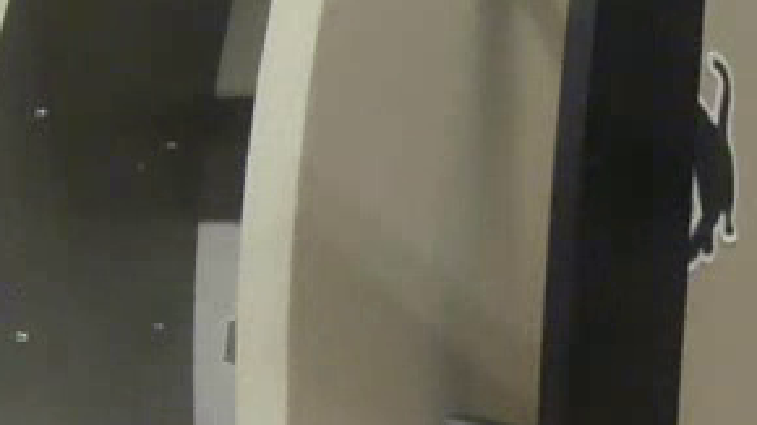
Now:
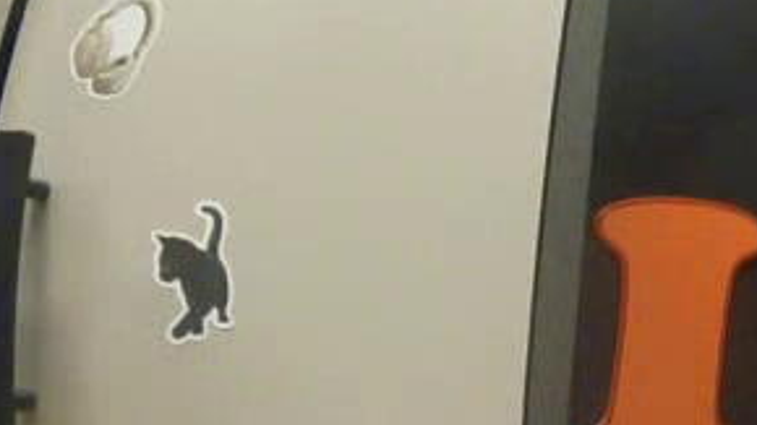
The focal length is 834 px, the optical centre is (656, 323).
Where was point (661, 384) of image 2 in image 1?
out of view
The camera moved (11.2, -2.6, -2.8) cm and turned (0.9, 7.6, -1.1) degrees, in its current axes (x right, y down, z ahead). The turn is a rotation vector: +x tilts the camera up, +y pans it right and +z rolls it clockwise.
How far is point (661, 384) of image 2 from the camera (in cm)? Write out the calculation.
In image 1: out of view, so can't triangulate
Depth by eye ≈ 85.1 cm
